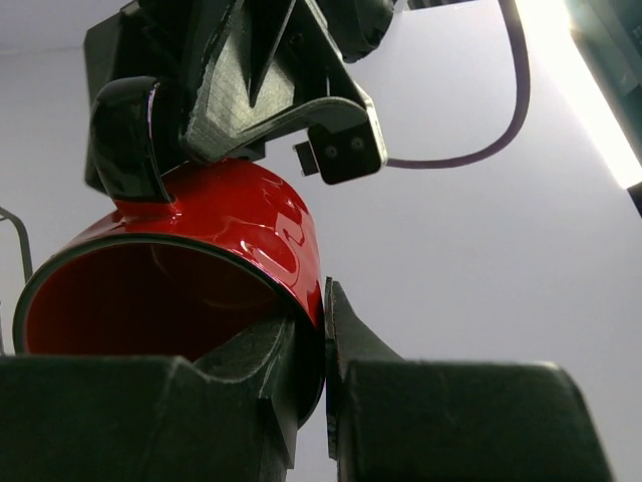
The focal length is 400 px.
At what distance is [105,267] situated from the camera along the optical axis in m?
0.139

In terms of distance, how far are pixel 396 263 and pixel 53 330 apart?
58.2cm

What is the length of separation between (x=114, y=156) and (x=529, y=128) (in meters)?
0.865

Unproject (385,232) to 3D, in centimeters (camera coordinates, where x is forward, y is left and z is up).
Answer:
(68.5, -9.8, 1.1)

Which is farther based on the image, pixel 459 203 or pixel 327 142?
pixel 459 203

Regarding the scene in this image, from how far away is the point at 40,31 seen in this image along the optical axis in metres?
0.685

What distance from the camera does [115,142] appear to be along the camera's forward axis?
10.1cm

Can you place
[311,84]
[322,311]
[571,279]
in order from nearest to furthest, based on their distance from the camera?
[322,311] → [311,84] → [571,279]

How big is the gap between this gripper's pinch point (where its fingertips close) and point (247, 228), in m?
0.043

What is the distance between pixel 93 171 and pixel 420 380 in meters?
0.130

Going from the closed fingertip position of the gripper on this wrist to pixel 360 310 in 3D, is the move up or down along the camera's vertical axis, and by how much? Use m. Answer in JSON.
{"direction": "down", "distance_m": 0.097}

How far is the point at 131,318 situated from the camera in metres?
0.149

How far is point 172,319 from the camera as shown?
0.162m

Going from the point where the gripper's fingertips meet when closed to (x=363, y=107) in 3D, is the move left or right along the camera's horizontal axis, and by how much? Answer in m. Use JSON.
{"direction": "right", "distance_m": 0.023}

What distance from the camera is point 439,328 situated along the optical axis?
0.642m

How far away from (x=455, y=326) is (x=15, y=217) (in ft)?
2.406

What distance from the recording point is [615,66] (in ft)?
5.416

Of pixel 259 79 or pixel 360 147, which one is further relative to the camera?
pixel 360 147

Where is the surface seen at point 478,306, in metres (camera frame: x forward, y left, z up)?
(0.661, -0.252, -0.114)

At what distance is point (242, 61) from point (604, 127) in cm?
150.1

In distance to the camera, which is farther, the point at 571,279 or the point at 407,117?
the point at 407,117

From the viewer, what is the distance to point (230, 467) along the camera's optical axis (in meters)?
0.049

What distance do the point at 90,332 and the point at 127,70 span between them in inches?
3.85

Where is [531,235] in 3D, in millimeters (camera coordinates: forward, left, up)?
(717, -370, 6)

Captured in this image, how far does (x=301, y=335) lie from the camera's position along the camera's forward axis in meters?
0.109

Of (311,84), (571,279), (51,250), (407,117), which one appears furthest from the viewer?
(407,117)

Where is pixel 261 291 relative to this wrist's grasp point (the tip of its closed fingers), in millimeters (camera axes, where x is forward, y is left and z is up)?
(22, 24, -4)
